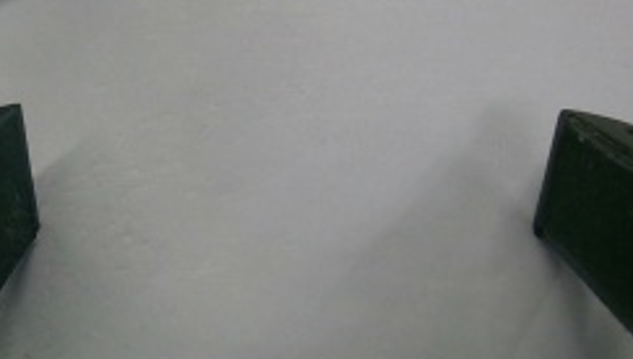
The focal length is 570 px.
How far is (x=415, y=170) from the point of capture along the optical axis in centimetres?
10.9

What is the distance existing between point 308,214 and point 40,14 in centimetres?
7.0

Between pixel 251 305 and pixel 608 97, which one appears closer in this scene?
pixel 251 305

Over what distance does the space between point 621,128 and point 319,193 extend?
4.8cm

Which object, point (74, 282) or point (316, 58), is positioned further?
point (316, 58)

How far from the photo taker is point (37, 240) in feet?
0.309

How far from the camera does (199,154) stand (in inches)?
4.10

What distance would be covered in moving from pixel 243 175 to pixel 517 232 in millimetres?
50

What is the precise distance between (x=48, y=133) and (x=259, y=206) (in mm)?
42

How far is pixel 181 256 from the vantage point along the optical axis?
3.81 inches

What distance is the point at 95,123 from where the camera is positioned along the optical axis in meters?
0.103

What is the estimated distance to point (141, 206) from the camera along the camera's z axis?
9.9 cm

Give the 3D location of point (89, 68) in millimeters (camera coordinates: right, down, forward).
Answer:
(-45, -22, 108)

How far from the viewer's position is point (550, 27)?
125 mm

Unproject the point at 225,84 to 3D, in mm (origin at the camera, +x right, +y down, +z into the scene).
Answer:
(-18, -19, 110)

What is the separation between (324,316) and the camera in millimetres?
97

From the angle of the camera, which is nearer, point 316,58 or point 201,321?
point 201,321

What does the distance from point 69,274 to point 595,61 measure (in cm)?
11.2

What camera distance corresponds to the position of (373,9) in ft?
0.398

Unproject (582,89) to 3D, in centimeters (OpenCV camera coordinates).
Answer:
(5.3, -1.8, 12.0)
